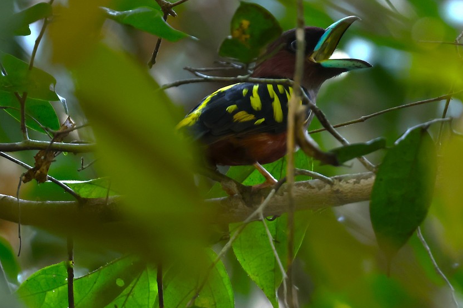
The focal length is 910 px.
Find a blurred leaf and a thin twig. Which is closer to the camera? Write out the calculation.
Blurred leaf: at (144, 155), depth ≈ 42.2 cm
Thin twig: at (427, 100), depth ≈ 67.2 cm
Depths: 42.2 < 67.2
Closer to the camera: blurred leaf
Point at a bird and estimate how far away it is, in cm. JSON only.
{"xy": [265, 102], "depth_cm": 83.6}
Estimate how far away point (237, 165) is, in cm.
85.0
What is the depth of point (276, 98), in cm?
84.4
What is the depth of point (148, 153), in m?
0.423
